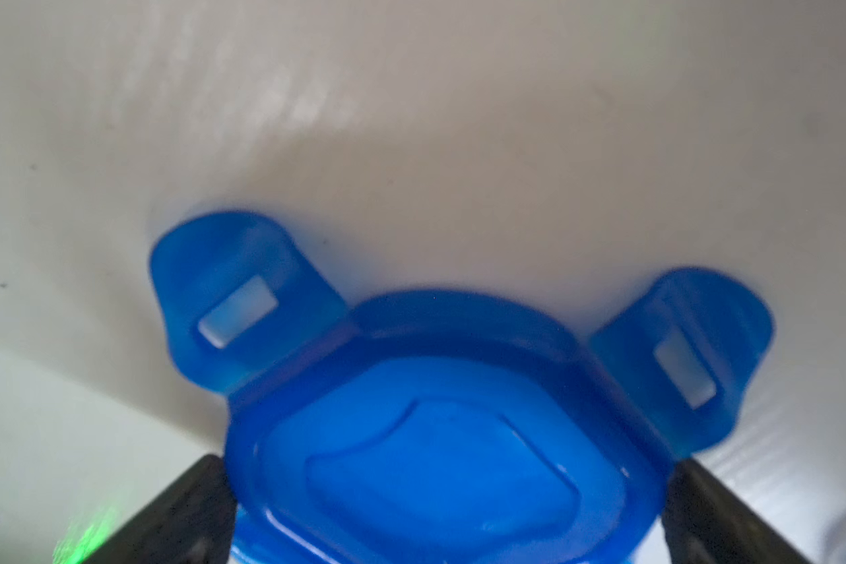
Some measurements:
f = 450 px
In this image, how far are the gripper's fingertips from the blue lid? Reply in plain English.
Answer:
About 0.018 m.
